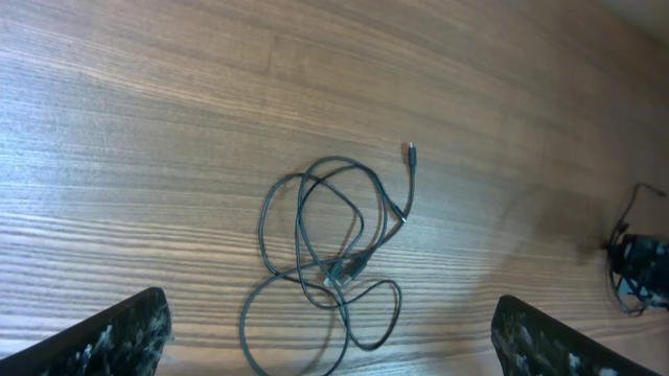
**What's the camera depth reading for point column 257, row 26? I need it in inches. Return JSON.**
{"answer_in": 14.5}

**What's the camera depth reading for point column 359, row 192? I need it in inches. Return JSON.**
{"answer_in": 16.2}

**What's the camera depth reading for point column 545, row 144? I need it in inches. Return JSON.**
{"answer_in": 22.5}

**What's the camera depth reading for point column 640, row 157? I need it in inches. Return JSON.**
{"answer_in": 27.9}

**What's the camera depth reading for point column 554, row 284? I need it in inches. Return JSON.**
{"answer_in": 22.2}

**What's the camera depth reading for point column 605, row 116? I need it in inches. Return JSON.**
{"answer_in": 26.0}

